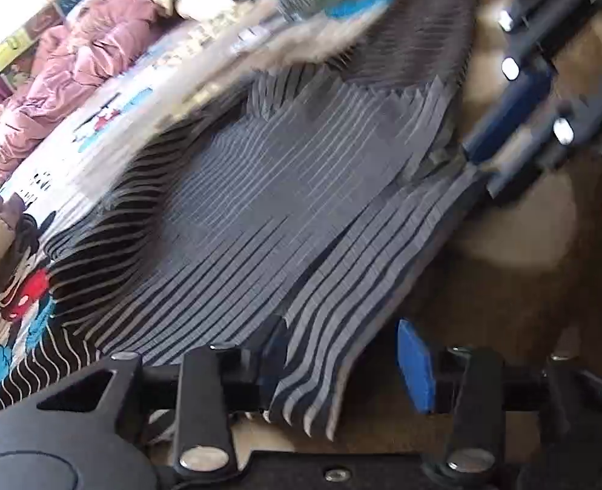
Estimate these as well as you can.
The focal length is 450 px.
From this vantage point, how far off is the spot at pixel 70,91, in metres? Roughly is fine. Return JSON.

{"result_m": 1.36}

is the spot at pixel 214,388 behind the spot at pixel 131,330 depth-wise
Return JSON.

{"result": false}

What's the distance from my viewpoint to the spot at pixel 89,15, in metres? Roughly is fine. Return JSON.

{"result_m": 1.41}

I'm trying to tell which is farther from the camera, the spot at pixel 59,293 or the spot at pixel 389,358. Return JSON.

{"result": "spot at pixel 59,293"}

